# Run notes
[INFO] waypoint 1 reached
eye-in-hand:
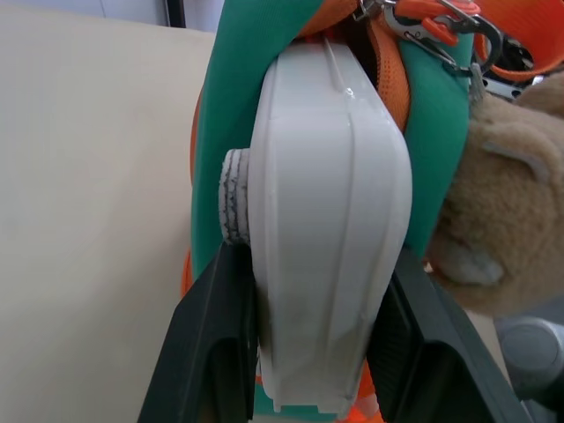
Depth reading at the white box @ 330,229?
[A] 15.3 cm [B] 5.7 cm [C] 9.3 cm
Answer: [B]
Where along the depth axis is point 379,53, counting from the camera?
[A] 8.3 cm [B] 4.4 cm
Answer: [A]
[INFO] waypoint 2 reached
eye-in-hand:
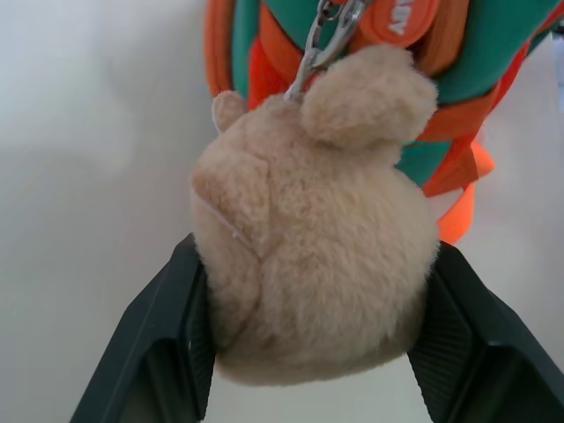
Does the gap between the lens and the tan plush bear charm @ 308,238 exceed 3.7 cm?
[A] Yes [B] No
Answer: [A]
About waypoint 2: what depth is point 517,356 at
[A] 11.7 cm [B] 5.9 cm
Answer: [B]
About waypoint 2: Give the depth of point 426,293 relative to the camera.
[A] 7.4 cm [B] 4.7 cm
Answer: [A]
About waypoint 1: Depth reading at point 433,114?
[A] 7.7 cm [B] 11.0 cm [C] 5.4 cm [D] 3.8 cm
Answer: [A]
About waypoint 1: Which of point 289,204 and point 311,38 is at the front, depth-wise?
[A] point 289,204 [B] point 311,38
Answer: [A]
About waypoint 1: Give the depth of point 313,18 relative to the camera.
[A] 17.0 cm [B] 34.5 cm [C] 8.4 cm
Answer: [C]
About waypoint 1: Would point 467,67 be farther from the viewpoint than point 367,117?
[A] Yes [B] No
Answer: [A]
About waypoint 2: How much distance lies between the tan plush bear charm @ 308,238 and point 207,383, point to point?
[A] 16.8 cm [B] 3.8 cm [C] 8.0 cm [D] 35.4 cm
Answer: [B]
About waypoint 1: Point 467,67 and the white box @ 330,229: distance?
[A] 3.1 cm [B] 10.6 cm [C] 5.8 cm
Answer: [C]
